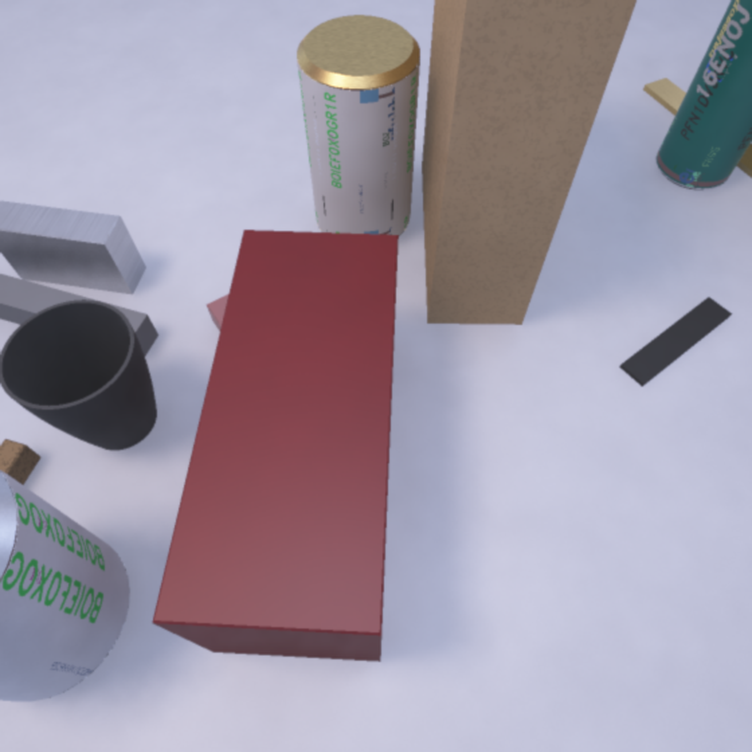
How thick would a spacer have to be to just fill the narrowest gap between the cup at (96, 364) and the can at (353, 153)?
Approximately 14.4 cm
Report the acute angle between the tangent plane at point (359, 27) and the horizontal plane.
Approximately 0 degrees
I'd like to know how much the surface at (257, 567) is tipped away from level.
Approximately 0 degrees
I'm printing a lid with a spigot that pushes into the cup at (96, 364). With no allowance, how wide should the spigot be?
Approximately 5.7 cm
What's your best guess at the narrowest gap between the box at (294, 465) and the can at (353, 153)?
Approximately 6.7 cm
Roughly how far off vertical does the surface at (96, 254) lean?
Approximately 0 degrees
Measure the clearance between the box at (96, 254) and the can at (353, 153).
Approximately 11.8 cm
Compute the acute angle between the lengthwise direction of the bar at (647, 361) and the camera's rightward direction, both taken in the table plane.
Approximately 37 degrees
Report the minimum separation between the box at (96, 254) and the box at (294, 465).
Approximately 9.6 cm
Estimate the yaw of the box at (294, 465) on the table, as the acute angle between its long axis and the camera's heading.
Approximately 3 degrees
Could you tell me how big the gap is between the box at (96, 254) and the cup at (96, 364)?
Approximately 6.1 cm
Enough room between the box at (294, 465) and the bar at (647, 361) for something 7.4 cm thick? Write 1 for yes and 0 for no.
1
